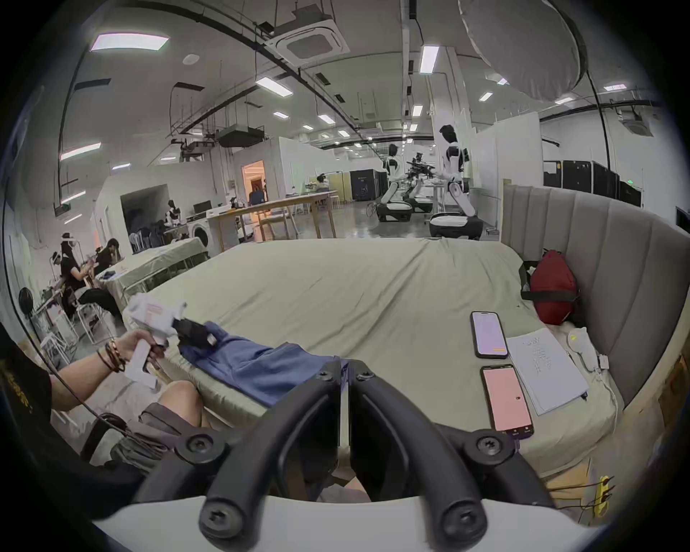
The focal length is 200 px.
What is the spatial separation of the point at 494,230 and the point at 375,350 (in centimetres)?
330.5

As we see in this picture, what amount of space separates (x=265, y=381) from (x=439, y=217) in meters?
2.657

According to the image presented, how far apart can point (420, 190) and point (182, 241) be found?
5.082 metres

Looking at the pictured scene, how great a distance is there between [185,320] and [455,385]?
0.573 meters

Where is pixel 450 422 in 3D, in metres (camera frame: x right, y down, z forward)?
(0.168, 0.232, 0.240)

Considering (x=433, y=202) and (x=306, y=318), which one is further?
(x=433, y=202)

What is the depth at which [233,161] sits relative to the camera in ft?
21.688

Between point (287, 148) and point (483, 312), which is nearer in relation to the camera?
point (483, 312)

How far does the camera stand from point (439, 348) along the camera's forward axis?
0.393m

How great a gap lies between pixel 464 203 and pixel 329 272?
7.396 ft

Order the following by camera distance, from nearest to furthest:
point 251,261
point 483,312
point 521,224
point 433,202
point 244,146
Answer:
point 483,312 → point 521,224 → point 251,261 → point 433,202 → point 244,146

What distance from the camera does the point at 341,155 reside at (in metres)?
7.659

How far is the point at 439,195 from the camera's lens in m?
4.376

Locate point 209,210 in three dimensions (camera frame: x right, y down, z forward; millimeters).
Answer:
(-1989, -960, 2463)

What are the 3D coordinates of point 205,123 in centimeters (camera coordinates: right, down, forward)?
(-500.1, -548.4, 478.3)

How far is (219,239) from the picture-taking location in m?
2.625

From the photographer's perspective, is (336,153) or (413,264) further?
(336,153)

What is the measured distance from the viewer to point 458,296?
0.552m

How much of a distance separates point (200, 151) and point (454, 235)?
8582mm

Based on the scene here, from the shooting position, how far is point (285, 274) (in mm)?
864

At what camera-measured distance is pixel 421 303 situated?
0.555 meters

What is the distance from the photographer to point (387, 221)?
403.1cm

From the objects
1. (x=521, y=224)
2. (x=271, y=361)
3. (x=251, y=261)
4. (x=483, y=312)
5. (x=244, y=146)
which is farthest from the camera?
(x=244, y=146)
